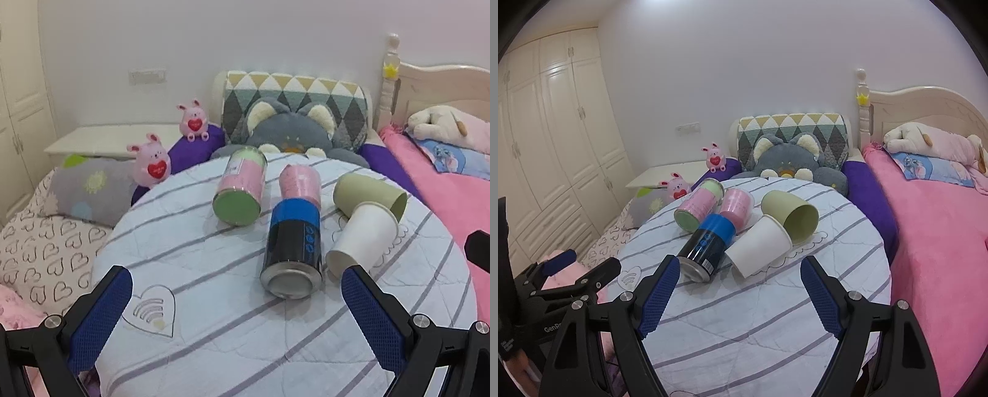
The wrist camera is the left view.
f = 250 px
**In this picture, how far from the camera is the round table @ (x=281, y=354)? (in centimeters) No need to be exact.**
Close to 21 centimeters.

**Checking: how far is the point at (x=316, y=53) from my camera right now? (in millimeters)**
The depth is 1046 millimeters.

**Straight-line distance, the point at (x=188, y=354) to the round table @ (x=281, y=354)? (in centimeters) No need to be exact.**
About 9 centimeters.

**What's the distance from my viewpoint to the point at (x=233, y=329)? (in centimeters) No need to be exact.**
23 centimeters from the camera.

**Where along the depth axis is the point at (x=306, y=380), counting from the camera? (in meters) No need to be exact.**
It's about 0.18 meters away.

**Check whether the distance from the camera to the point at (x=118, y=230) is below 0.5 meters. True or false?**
true

